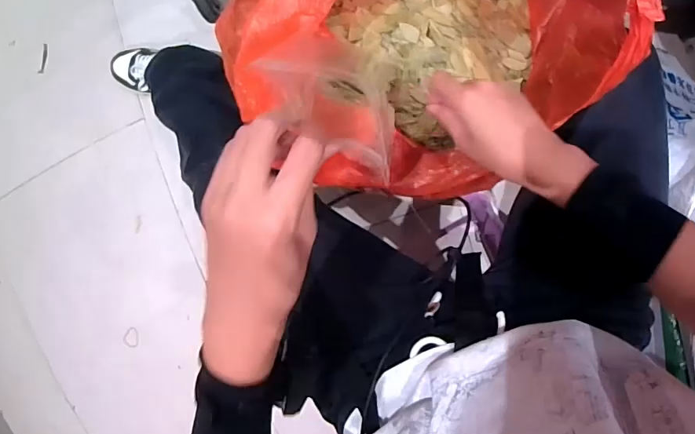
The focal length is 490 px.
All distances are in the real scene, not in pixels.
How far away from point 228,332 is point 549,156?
0.952 ft

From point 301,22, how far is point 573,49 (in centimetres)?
31.2

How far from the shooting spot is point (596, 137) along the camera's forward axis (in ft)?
1.513

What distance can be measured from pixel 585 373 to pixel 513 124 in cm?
22.3

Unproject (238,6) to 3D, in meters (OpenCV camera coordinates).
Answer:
(-0.144, -0.272, 0.575)

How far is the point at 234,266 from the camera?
0.288 m

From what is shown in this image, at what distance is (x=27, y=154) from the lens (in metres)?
1.032

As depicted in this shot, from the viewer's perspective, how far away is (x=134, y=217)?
3.594 ft

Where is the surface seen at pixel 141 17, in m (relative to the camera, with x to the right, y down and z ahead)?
(-0.486, -0.468, 0.990)

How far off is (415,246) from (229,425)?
29.28 inches

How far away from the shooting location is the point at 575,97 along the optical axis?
1.578 ft

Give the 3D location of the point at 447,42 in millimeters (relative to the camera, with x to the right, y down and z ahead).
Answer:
(127, -228, 589)

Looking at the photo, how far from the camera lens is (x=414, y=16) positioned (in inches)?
23.03

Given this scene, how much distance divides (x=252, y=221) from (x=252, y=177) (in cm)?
2.6

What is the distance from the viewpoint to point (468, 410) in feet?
1.249

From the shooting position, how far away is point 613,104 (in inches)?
17.92

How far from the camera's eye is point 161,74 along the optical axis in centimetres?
83.9
